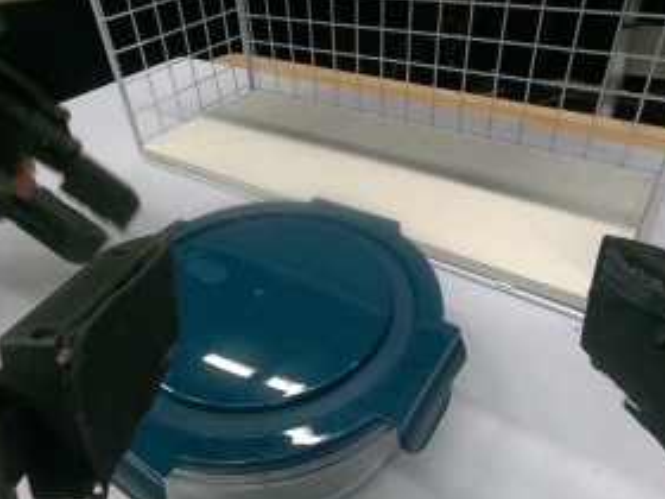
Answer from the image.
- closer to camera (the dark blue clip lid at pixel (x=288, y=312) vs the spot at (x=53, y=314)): The spot at (x=53, y=314).
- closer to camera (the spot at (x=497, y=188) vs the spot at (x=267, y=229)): The spot at (x=267, y=229).
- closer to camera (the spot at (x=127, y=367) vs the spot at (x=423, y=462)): The spot at (x=127, y=367).
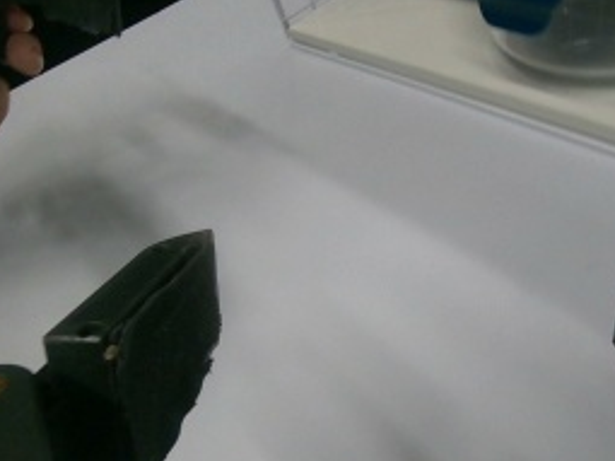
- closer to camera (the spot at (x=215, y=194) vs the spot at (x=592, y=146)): The spot at (x=592, y=146).
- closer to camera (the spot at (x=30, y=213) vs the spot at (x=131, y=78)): The spot at (x=30, y=213).
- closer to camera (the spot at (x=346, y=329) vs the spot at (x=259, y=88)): The spot at (x=346, y=329).
